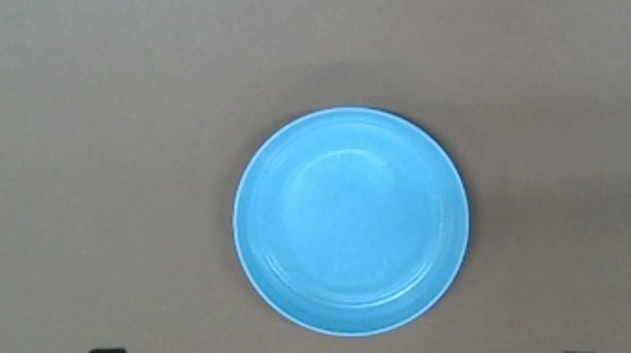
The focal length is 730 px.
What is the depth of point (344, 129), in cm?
62.8
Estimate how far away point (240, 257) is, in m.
0.620
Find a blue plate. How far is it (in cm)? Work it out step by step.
Pixel: (350, 202)
Endpoints: (233, 221), (467, 221)
Apparent size = 467 - 233 = 234 px
Real size ≈ 19.9 cm
Depth = focal length × real size / apparent size = 730 × 19.9 / 234 = 62.1 cm
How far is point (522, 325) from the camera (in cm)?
65.9
